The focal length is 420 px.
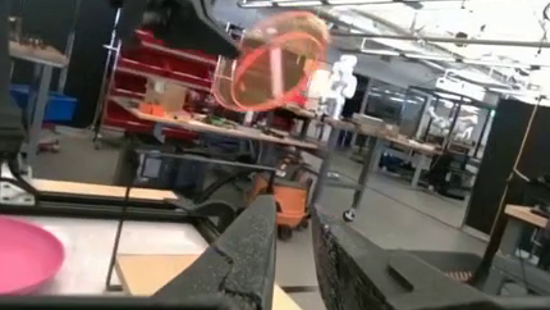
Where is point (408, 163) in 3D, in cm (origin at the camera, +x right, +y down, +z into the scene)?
(191.0, 11.3, 610.0)

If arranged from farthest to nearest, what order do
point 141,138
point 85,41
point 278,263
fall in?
1. point 85,41
2. point 141,138
3. point 278,263

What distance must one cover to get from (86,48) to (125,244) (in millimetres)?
3358

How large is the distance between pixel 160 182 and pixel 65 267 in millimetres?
2435

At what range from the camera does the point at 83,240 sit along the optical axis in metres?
0.583

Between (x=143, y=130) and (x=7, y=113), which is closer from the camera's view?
(x=7, y=113)

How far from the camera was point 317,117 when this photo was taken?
11.751 ft

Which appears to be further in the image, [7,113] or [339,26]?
[339,26]

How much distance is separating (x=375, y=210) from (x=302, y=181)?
1.301 m

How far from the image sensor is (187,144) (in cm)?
325.8

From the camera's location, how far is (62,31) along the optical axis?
328.8 centimetres

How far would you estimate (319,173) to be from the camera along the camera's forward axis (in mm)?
3601

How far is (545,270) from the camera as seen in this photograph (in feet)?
8.646

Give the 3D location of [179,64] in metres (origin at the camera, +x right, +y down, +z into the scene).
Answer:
(-0.854, -0.805, 3.616)

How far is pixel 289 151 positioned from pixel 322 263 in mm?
3552

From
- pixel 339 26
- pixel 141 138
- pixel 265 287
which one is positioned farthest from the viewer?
pixel 339 26

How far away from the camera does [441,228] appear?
440.9 cm

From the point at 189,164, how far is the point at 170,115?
0.386 m

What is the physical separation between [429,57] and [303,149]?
9.331 ft

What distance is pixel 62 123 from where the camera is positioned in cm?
341.8

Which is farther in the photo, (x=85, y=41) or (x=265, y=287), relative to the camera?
(x=85, y=41)

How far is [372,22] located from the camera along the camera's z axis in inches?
210.70

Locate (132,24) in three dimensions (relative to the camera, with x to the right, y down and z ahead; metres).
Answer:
(-0.129, -0.117, 0.360)
